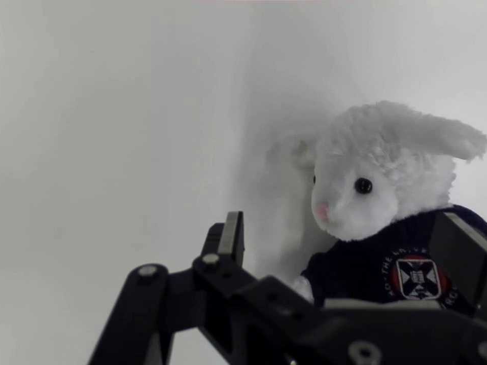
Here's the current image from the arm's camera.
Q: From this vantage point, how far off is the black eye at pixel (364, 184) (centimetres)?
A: Its depth is about 24.8 centimetres.
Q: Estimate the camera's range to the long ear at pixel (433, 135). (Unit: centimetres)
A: Approximately 21.4 centimetres.
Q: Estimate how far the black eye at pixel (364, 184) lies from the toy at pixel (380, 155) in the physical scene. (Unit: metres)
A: Roughly 0.023 metres in a straight line.
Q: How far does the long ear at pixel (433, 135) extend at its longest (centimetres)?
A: Best guess, 7.4 centimetres.
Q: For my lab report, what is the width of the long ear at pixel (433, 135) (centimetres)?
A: Roughly 2.4 centimetres.
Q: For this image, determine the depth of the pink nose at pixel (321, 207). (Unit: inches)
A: It's about 10.1 inches away.
